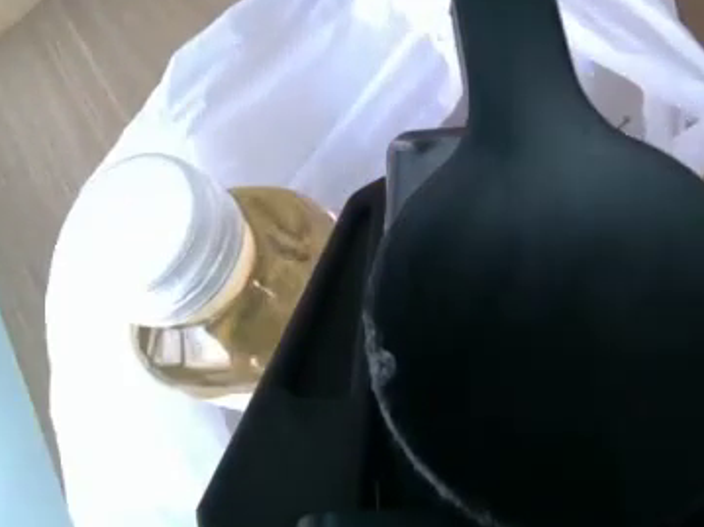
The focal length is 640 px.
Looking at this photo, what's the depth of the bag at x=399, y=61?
Relative to the camera, the bag at x=399, y=61 sits at a depth of 330mm.
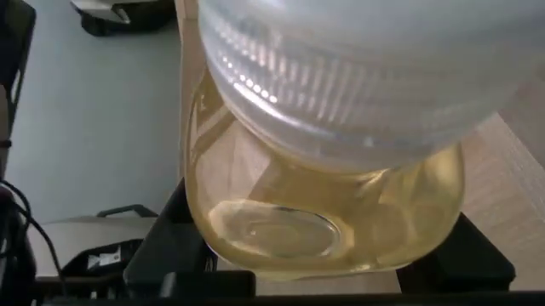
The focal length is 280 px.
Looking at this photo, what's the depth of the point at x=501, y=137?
Relative to the camera, the point at x=501, y=137 sits at a depth of 233mm.
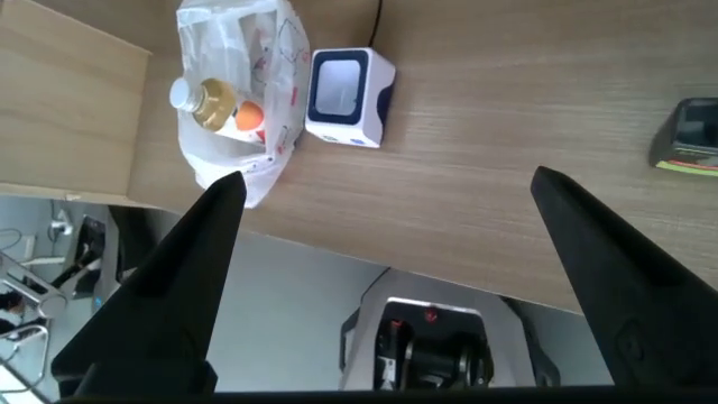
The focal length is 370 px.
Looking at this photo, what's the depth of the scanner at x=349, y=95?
Relative to the camera, the scanner at x=349, y=95 sits at a depth of 451mm.
